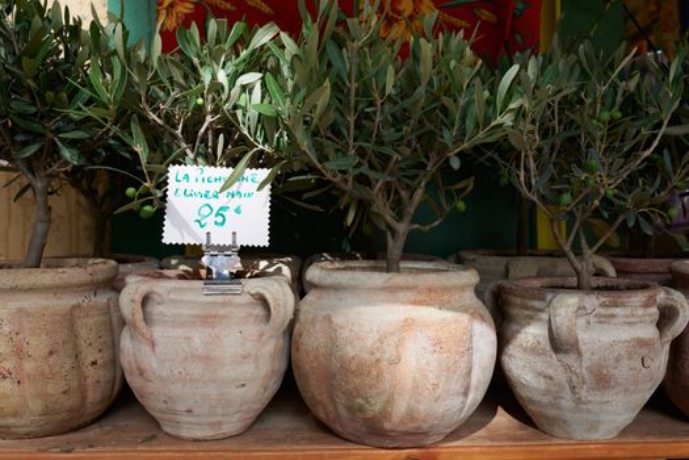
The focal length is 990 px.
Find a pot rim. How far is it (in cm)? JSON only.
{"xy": [386, 279], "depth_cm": 103.8}
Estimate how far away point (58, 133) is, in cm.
109.9
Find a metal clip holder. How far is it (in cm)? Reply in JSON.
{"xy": [221, 268], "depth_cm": 108.0}
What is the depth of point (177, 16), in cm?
141.8
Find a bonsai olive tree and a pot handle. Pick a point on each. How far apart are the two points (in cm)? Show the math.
Bonsai olive tree: at (593, 145), depth ≈ 112.0 cm
Pot handle: at (566, 338), depth ≈ 103.9 cm
Gap across the image ≈ 21.6 cm
Depth gap = 112.0 - 103.9 = 8.1 cm
Straight-line distance = √(gap across the image² + depth gap²) = √(21.6² + 8.1²) = 23.1 cm
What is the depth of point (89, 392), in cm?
108.7
